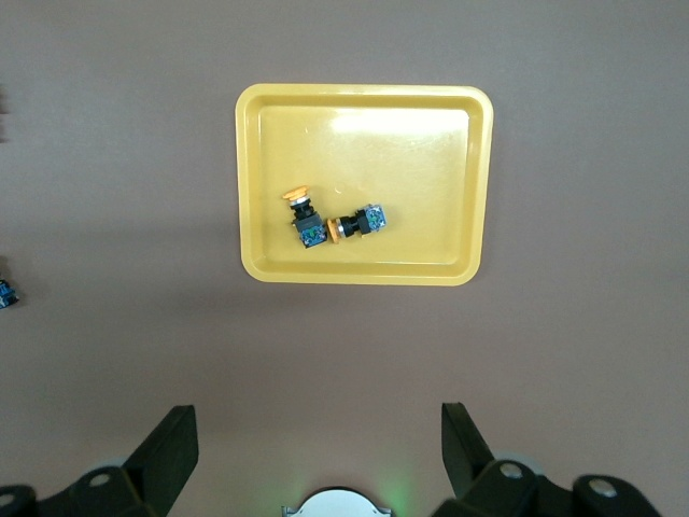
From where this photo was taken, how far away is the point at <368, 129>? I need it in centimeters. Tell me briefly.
The distance from the camera to the point at <368, 129> is 56.3 centimeters.
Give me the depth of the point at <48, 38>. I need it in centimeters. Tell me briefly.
Looking through the camera, the point at <48, 38> is about 54.7 centimeters away.
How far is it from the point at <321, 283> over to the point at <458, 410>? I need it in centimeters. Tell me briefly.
A string stretched from the point at <321, 283> to the point at <458, 410> would measure 48.3 centimeters.
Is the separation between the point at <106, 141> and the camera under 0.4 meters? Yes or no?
no
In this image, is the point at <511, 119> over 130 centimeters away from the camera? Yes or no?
no
